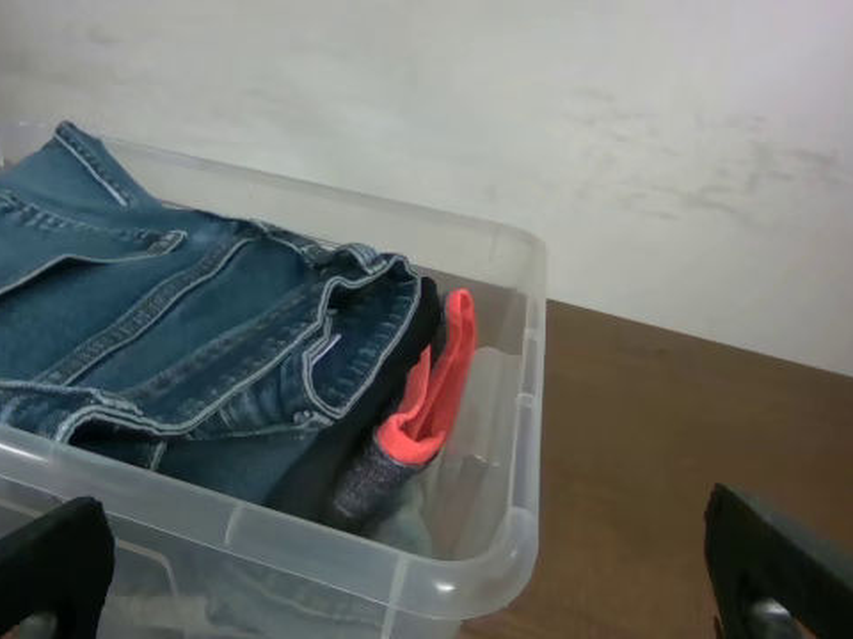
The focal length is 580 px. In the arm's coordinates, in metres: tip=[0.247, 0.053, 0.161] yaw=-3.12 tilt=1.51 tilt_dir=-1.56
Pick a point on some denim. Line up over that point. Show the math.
Denim: pixel (162, 334)
Going straight down, the gripper lands: below the image
Gap right in the image: about -0.091 m
Gap up in the image: about 0.154 m
Image right, in the arm's axes = (cos(yaw), sin(yaw)) = (cos(-3.12), sin(-3.12)) = (-1.000, -0.022)
Image up, in the arm's axes = (-sin(yaw), cos(yaw)) = (0.022, -1.000)
Move = gap right * image right + gap up * image up = -0.091 * (-1.000, -0.022) + 0.154 * (0.022, -1.000) = (0.094, -0.152) m
Target = tip + move = (0.247, 0.053) + (0.094, -0.152) = (0.341, -0.099) m
Distance to move = sqrt(0.094^2 + (-0.152)^2) = 0.179 m
Lined up before moving (within 0.02 m)? 0.179 >= 0.02, so no
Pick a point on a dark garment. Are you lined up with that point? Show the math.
Dark garment: pixel (301, 496)
Going straight down, the gripper lands: below the image
Gap right in the image: about -0.018 m
Gap up in the image: about 0.095 m
Image right, in the arm's axes = (cos(yaw), sin(yaw)) = (cos(-3.12), sin(-3.12)) = (-1.000, -0.022)
Image up, in the arm's axes = (-sin(yaw), cos(yaw)) = (0.022, -1.000)
Move = gap right * image right + gap up * image up = -0.018 * (-1.000, -0.022) + 0.095 * (0.022, -1.000) = (0.020, -0.095) m
Target = tip + move = (0.247, 0.053) + (0.020, -0.095) = (0.267, -0.042) m
Distance to move = sqrt(0.020^2 + (-0.095)^2) = 0.097 m
Lined up (within 0.02 m)? 0.097 >= 0.02, so no
